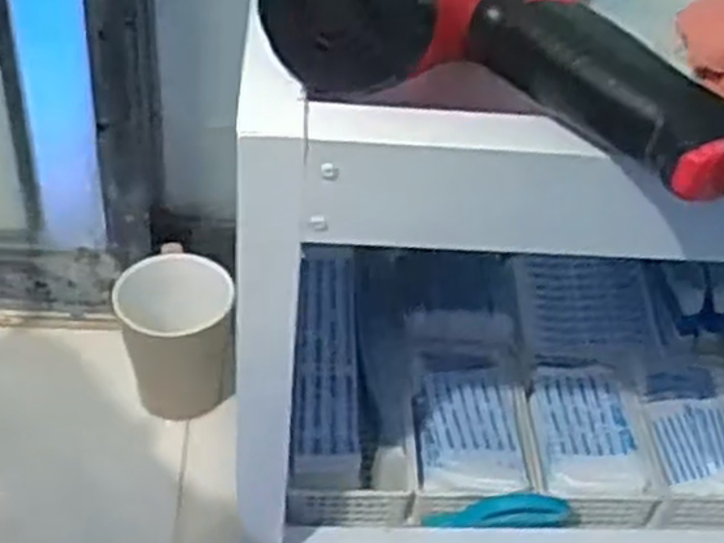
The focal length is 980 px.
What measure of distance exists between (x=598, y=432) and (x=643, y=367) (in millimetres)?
71

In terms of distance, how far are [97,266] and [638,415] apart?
0.41 metres

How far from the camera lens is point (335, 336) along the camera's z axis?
66.4 cm

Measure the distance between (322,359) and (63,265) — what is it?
235 mm

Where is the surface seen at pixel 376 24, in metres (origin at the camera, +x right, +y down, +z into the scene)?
(0.005, -0.091, 0.363)

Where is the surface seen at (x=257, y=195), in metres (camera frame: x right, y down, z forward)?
(-0.040, -0.029, 0.377)

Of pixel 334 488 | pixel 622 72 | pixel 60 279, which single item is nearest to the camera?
pixel 622 72

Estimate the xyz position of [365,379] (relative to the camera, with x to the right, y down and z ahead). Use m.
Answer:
(0.003, 0.070, 0.637)

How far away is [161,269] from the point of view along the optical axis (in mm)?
684

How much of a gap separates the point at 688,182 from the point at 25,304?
1.898 feet

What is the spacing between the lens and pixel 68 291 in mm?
761

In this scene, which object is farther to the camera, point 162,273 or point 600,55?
point 162,273

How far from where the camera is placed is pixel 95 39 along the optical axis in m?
0.62

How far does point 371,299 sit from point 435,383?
0.09m

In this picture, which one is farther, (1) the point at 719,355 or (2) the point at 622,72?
(1) the point at 719,355

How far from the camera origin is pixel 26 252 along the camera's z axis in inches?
29.23

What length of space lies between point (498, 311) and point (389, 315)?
7.7 centimetres

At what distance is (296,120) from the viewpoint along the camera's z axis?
1.209ft

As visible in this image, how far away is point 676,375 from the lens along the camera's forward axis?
655 millimetres

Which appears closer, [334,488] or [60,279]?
[334,488]

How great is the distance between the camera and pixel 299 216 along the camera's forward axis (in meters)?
0.38

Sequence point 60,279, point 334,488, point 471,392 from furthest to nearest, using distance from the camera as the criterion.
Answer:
1. point 60,279
2. point 471,392
3. point 334,488

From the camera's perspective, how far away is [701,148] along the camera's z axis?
0.32 meters
